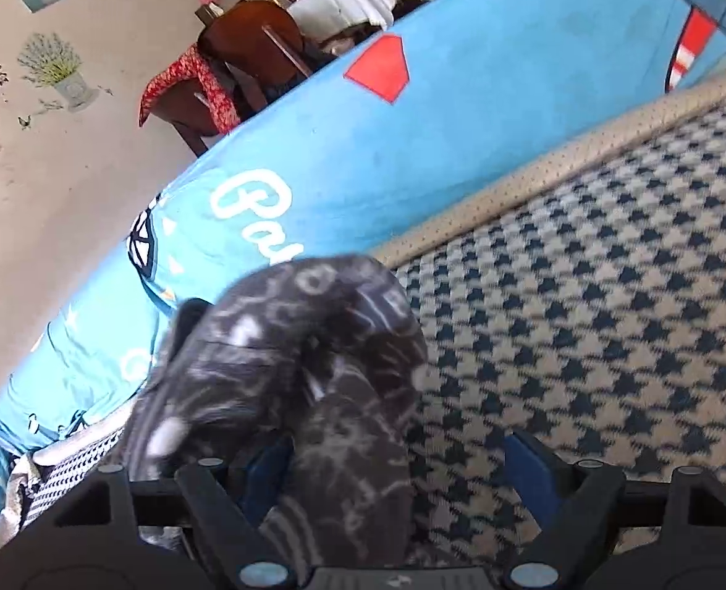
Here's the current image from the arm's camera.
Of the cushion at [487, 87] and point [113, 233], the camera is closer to the cushion at [487, 87].
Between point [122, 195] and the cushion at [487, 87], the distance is 1678 mm.
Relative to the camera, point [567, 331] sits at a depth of 240 mm.
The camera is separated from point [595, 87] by 319 mm.
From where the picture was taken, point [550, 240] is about 297 mm away.
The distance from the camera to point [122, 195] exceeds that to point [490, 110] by 1275 mm.
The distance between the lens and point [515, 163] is 363 mm.
